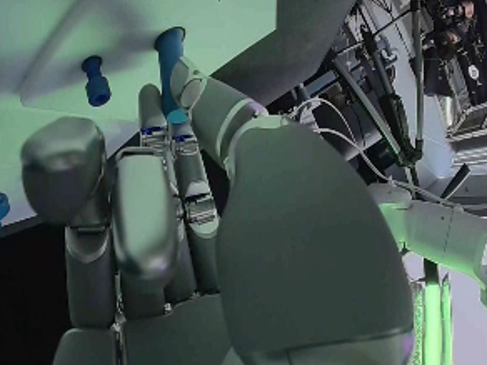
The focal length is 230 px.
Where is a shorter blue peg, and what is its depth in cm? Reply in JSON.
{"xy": [95, 80], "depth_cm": 10.1}
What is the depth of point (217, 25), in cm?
15.7
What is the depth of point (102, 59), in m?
0.11
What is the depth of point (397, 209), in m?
0.38
